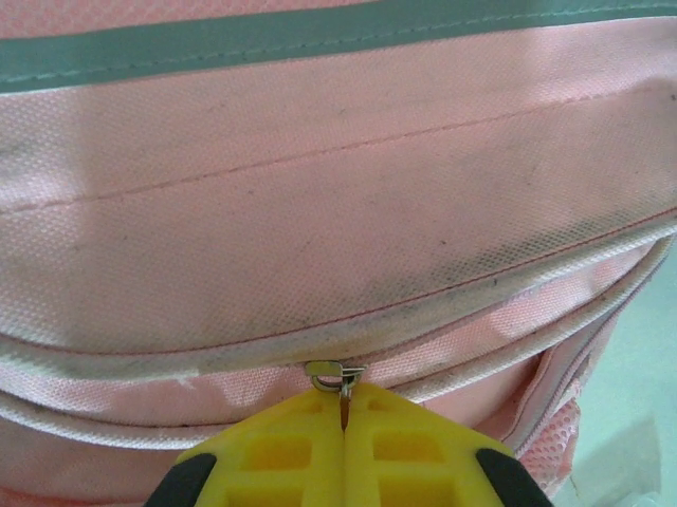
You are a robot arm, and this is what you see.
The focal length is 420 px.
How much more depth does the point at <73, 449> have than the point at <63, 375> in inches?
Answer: ~0.9 inches
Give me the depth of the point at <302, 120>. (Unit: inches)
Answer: ~3.5 inches
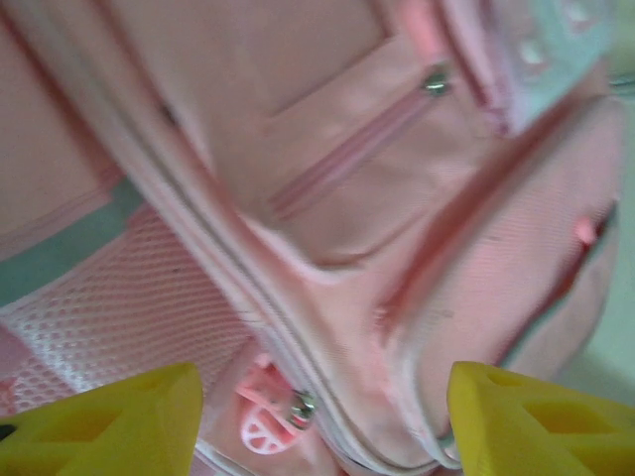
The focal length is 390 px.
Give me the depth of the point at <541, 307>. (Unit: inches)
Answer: ~8.9 inches
